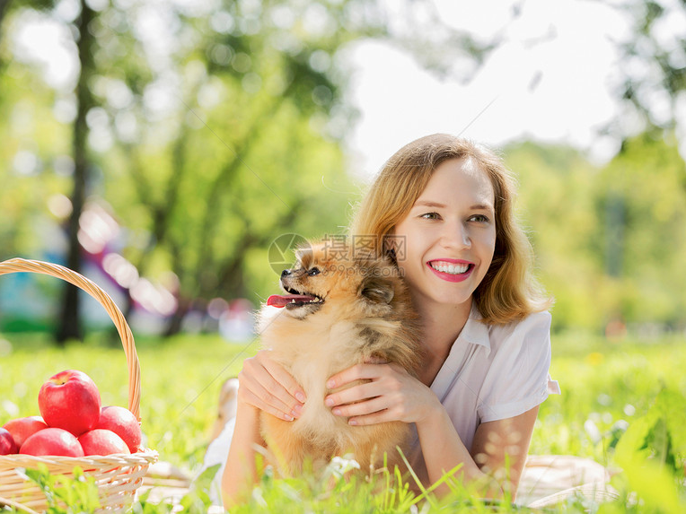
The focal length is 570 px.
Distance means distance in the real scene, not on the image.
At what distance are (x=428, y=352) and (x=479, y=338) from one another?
25 centimetres

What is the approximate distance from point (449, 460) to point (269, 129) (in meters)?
16.4

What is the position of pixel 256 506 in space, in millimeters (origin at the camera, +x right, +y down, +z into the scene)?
(-271, 780, 1793)

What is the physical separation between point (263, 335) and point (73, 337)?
1087cm

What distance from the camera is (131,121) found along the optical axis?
1602 centimetres

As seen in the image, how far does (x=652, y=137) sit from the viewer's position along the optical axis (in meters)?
11.1

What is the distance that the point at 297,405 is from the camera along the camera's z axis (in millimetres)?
2206

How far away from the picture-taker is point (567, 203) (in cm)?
3551

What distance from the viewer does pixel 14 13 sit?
11.8 meters

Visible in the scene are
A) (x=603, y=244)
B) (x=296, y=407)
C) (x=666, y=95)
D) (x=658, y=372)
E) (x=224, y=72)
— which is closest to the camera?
(x=296, y=407)

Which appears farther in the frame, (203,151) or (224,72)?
(203,151)

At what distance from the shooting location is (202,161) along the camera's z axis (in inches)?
721

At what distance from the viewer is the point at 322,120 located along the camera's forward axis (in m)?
16.6

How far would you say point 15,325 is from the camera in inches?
983

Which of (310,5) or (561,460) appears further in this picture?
(310,5)

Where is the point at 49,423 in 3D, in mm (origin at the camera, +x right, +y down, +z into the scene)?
(-1194, 680, 2331)

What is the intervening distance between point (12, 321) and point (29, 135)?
885cm

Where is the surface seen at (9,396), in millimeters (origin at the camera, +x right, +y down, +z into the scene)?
(-3003, 1261, 5148)

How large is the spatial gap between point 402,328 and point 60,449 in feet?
4.48

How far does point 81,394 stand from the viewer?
232cm

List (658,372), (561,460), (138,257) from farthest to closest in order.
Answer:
(138,257)
(658,372)
(561,460)

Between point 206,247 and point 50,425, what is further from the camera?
point 206,247

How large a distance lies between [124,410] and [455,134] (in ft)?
6.55
